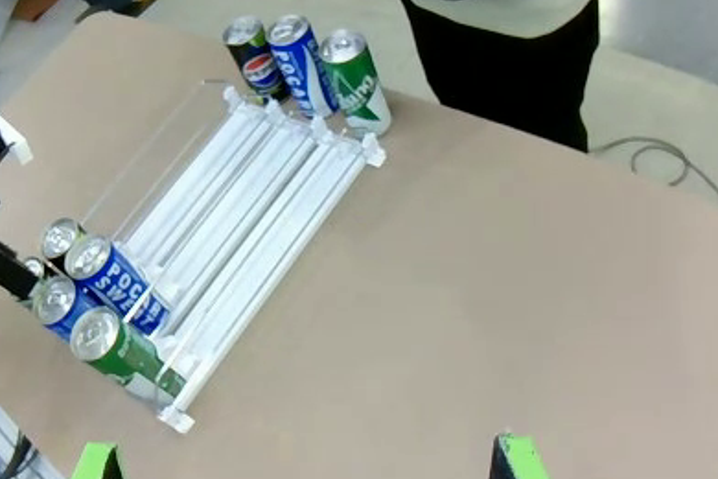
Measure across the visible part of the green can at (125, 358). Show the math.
Actual size ≈ 4.6 cm
Opposite edges: (111, 376), (143, 338)
Apparent size = √((143 - 111)² + (376 - 338)²) = 50 px
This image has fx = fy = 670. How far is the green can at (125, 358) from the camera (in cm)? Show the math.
Distance = focal length × actual size / apparent size = 670 × 4.6 / 50 = 61.6 cm
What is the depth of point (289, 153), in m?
0.80
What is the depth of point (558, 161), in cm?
68.3
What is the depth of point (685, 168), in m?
1.60
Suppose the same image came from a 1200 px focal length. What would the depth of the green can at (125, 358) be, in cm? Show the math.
Distance = focal length × actual size / apparent size = 1200 × 4.6 / 50 = 110.4 cm
